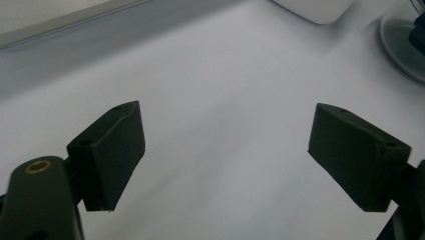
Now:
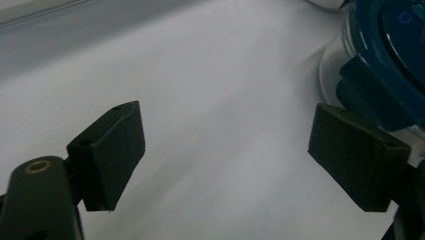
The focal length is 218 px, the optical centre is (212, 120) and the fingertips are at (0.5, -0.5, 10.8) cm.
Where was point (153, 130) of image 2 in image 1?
[154, 130]
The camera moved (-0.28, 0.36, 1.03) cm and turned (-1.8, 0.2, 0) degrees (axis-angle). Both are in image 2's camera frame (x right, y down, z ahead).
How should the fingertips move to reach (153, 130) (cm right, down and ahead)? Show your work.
In image 1: (154, 130)
Lens distortion: small
With the camera's turn undone = (154, 130) rotated by (1.8, -0.2, 0) degrees = (153, 123)
Parallax in y = 123 - 130 = -7 px, too small to triangulate
Estimated depth ~ 15.6 cm
Right of the camera = (x - centre x) * depth / focal length = (153 - 212) * 15.6 / 218 = -4.2 cm
Down from the camera = (y - centre y) * depth / focal length = (130 - 120) * 15.6 / 218 = 0.7 cm
Offset = (right, down, depth) - fingertips = (-4.2, 0.7, 15.6) - (0.5, -0.5, 10.8) = (-4.7, 1.2, 4.8) cm
If I closed now, would that point be between the fingertips? no
